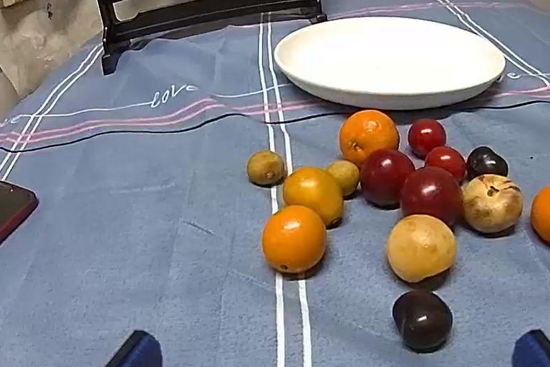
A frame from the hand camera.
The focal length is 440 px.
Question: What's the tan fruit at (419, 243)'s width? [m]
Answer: Approximately 0.038 m

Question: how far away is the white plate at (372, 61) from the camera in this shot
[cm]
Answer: Approximately 49.4 cm

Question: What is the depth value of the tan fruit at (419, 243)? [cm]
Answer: Approximately 22.8 cm

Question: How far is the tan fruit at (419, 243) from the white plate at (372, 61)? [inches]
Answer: Approximately 12.9 in

